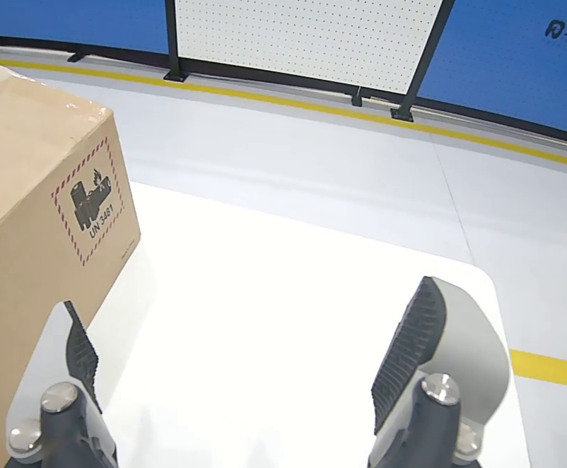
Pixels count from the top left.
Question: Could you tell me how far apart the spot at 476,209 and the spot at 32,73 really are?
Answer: 104.3 in

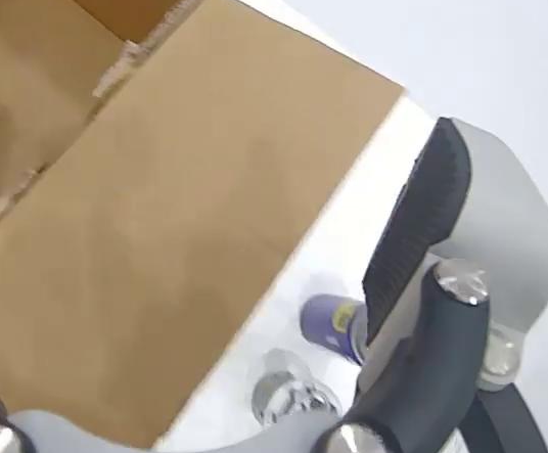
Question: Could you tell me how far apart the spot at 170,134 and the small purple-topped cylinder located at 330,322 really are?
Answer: 8.8 in

